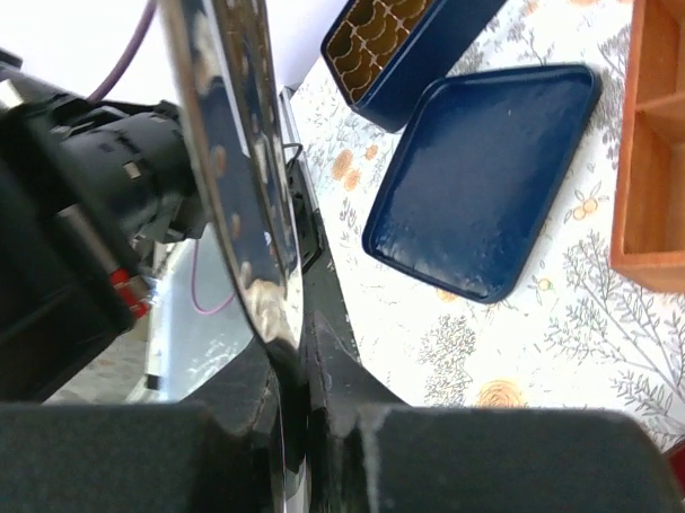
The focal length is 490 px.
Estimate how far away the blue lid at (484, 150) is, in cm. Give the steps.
Physical size ≈ 19.0 cm
Edge pixels: (427, 282), (521, 68)
Size in the image = √((521 - 427)² + (282 - 68)²) = 234 px
Distance = focal length × physical size / size in the image = 490 × 19.0 / 234 = 39.8 cm
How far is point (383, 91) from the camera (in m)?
0.480
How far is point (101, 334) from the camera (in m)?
0.179
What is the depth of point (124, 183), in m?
0.215
